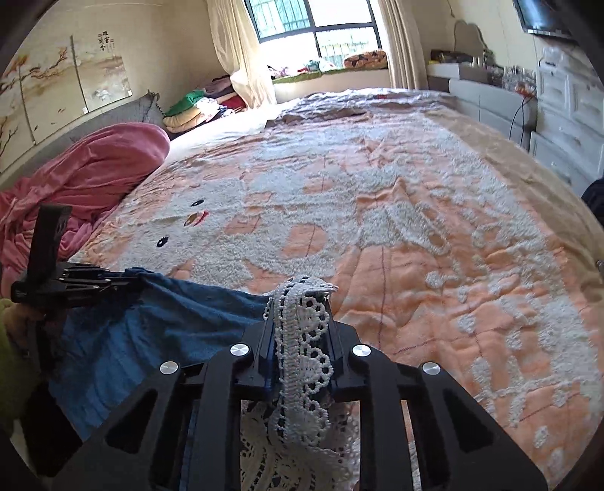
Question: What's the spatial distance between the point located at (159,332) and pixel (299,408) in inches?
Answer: 6 inches

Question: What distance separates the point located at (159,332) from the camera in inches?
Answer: 7 inches

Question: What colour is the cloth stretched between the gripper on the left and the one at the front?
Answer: It is blue, with white lace at the end.

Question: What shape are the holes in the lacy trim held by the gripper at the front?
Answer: Many of the holes are roundish.

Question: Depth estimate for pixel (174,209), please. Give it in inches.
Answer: 17 inches

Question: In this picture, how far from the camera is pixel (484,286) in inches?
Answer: 6 inches

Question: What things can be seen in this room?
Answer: There is a bed with a patterned cover, a window with curtains, folded clothes, drawers, a wall-mounted screen, wall pictures, and cloth held by black grippers.

